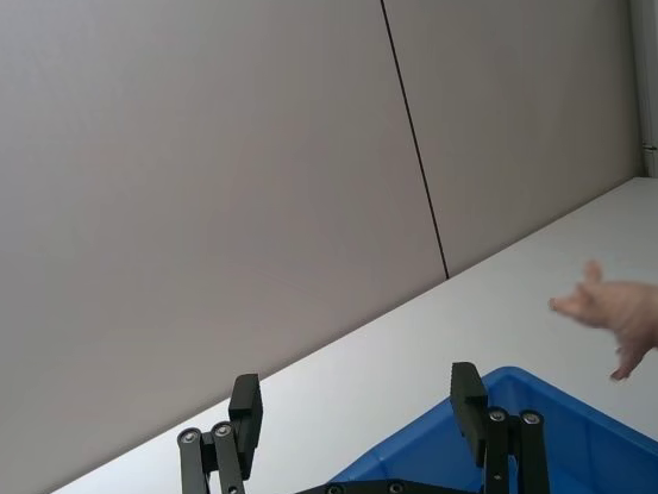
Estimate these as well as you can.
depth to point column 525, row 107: 0.659 m.
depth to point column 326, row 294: 0.579 m.
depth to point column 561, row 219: 0.724 m.
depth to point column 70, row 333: 0.455 m.
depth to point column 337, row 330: 0.596 m.
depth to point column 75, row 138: 0.431 m.
